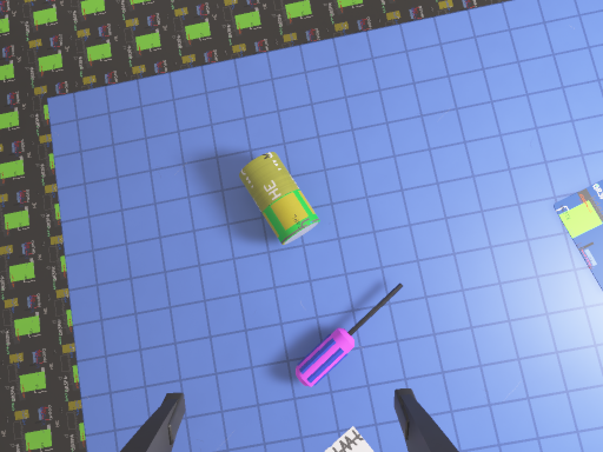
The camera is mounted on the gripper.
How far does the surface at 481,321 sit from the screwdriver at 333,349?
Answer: 11.1 centimeters
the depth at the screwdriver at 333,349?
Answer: 27.2 centimeters
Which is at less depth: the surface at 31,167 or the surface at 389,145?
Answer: the surface at 389,145
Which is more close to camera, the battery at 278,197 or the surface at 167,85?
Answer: the battery at 278,197
